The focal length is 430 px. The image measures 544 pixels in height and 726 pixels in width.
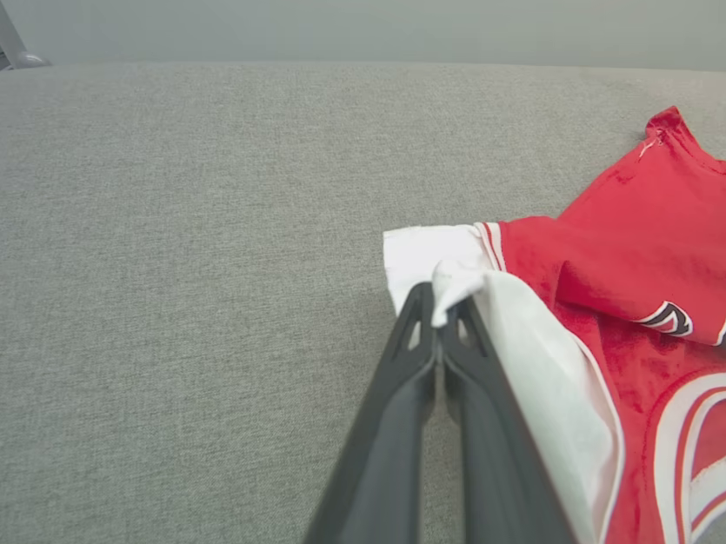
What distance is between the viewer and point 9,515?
17.3 centimetres

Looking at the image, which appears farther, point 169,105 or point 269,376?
point 169,105

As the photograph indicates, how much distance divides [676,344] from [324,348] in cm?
19.2

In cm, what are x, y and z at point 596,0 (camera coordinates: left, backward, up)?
(-32.4, -54.1, 38.2)

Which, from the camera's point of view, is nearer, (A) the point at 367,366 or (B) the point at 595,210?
(A) the point at 367,366

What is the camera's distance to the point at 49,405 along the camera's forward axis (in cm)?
19.5

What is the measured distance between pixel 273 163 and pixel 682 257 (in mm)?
265

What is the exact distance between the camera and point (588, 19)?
56.3 cm

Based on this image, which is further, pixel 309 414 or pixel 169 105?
pixel 169 105

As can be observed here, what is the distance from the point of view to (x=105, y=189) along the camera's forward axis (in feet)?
0.88

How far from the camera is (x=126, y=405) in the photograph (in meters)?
0.20

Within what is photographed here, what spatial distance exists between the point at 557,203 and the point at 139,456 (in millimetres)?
272

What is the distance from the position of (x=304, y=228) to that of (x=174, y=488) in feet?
0.46

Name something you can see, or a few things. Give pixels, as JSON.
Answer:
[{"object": "garment", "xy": [694, 247]}]

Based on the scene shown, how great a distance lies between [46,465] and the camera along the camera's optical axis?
18.2 cm

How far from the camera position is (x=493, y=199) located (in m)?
0.28

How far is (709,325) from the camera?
0.21 m

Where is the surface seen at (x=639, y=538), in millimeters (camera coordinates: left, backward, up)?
(-118, -166, -116)
